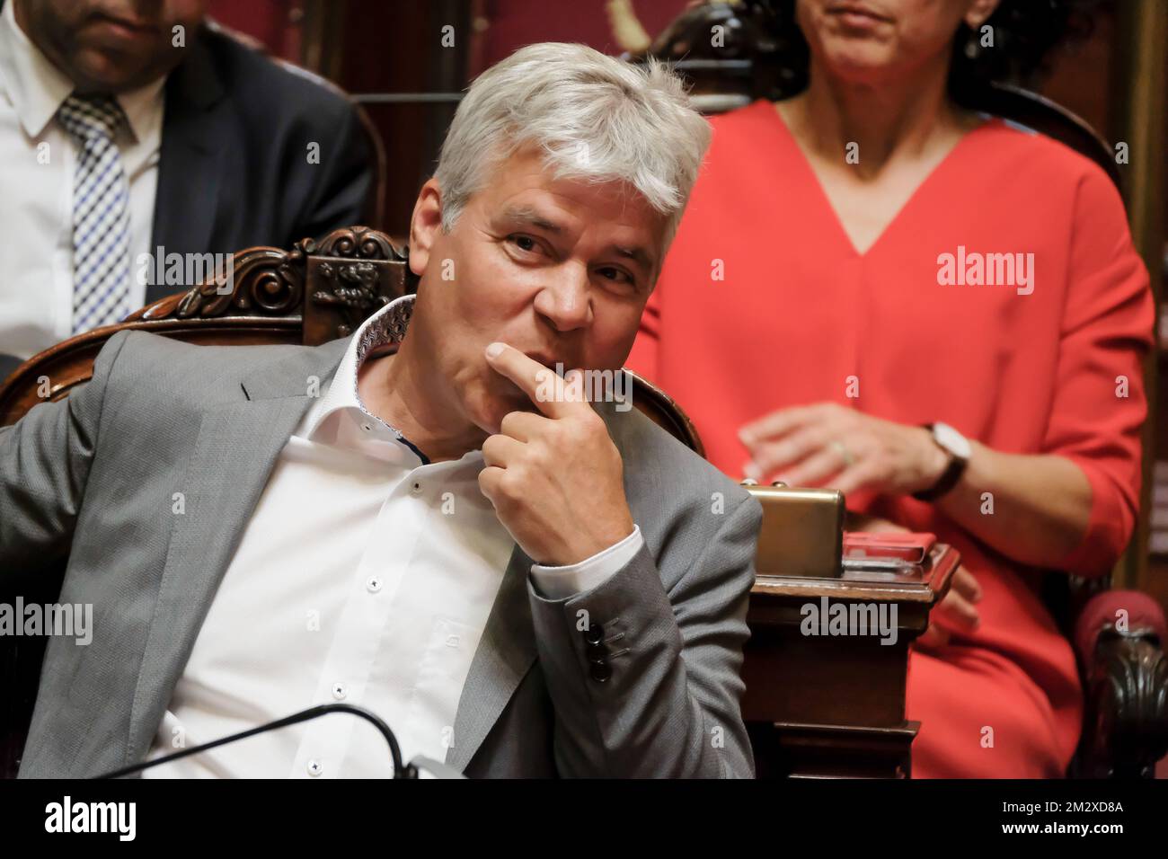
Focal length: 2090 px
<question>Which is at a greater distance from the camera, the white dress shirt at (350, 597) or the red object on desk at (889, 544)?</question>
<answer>the red object on desk</answer>
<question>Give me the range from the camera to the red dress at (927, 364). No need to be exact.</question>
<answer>183 cm</answer>
